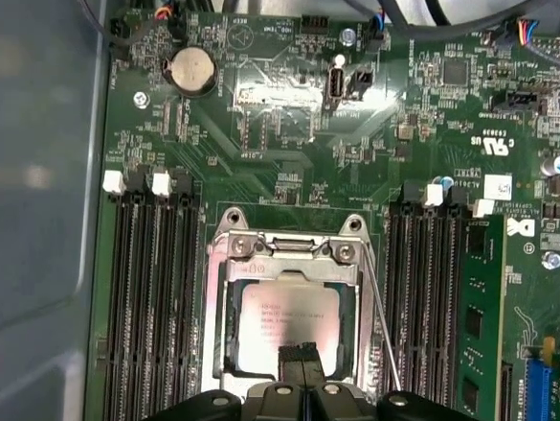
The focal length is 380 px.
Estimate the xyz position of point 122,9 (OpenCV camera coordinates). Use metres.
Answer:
(-0.075, -0.095, 0.177)

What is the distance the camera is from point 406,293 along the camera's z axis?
17.2 cm

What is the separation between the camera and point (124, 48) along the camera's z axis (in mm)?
169

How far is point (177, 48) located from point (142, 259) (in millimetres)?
98

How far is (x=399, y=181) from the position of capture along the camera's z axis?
17.7 centimetres

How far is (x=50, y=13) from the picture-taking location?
134 millimetres

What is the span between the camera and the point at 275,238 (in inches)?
6.65

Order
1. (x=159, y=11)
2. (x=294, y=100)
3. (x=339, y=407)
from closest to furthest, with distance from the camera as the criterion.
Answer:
(x=339, y=407)
(x=159, y=11)
(x=294, y=100)

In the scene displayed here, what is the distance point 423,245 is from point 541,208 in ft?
0.197

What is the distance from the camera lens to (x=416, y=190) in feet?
0.516

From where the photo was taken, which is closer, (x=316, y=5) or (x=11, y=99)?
(x=11, y=99)

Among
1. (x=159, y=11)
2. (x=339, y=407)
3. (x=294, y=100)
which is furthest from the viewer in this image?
(x=294, y=100)

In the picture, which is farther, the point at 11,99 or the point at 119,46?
the point at 119,46

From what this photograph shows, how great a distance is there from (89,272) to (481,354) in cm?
17.0

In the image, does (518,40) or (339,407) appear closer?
(339,407)

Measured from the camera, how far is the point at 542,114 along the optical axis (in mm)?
177

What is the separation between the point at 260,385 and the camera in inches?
4.49

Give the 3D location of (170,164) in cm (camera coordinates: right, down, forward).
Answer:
(-5.0, -2.1, 17.5)

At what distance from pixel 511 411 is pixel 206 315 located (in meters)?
0.146

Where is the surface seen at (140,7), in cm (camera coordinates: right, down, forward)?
(-7.1, -10.3, 19.0)

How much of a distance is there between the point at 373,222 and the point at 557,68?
11.5 centimetres

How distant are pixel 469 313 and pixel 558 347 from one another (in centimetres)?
4.3

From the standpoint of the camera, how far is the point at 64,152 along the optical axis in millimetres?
149
